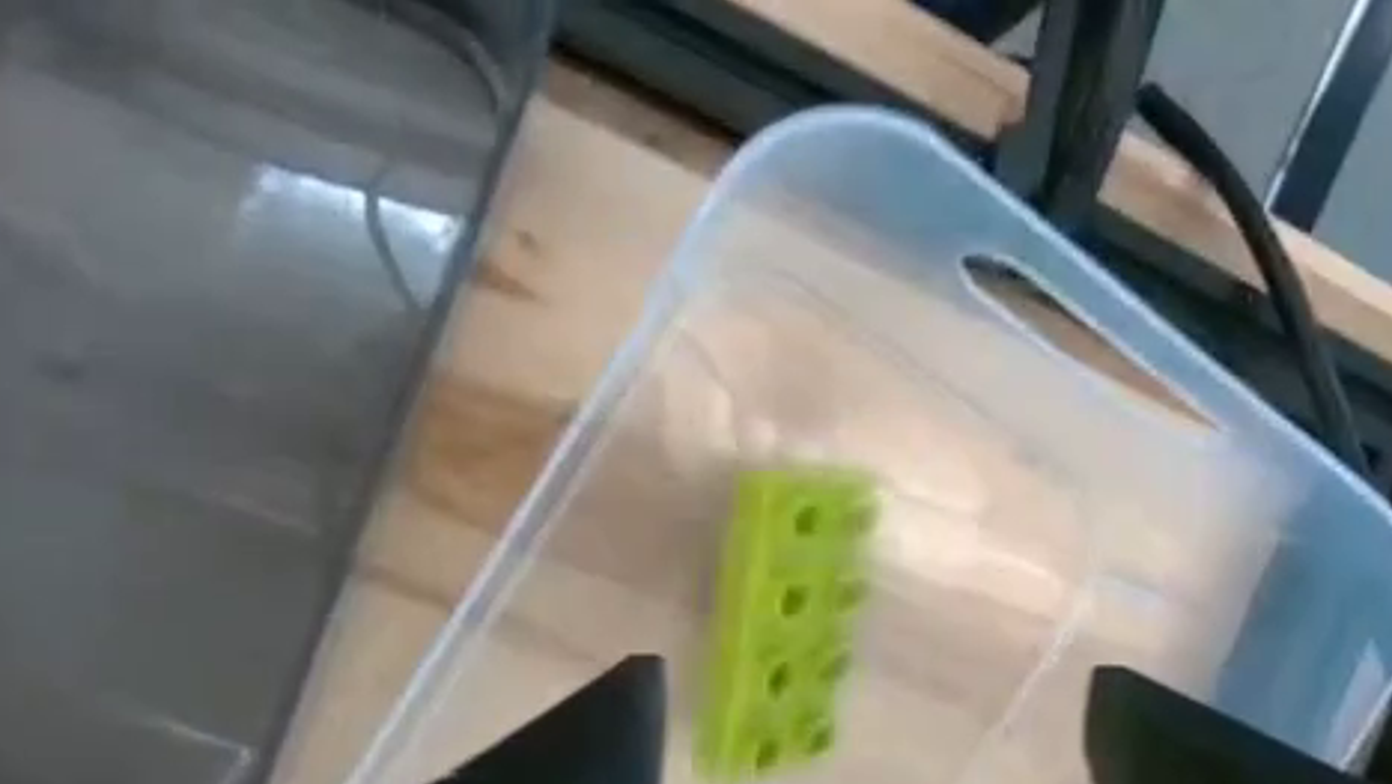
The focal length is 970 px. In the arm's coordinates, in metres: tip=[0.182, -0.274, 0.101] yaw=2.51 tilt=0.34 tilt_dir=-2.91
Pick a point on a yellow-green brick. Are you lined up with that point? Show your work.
Yellow-green brick: pixel (788, 627)
Where the gripper would land: (743, 581)
Offset right in the image ~ 0.010 m
Offset up in the image ~ -0.010 m
Image right, in the arm's axes = (cos(yaw), sin(yaw)) = (cos(2.51), sin(2.51)) = (-0.807, 0.590)
Image up, in the arm's axes = (-sin(yaw), cos(yaw)) = (-0.590, -0.807)
Move = offset right * image right + offset up * image up = 0.010 * (-0.807, 0.590) + (-0.010) * (-0.590, -0.807) = (-0.002, 0.014) m
New position = tip + move = (0.182, -0.274) + (-0.002, 0.014) = (0.180, -0.260) m
Distance to move = sqrt((-0.002)**2 + 0.014**2) = 0.014 m
Lined up (within 0.02 m)? 0.014 < 0.02, so yes
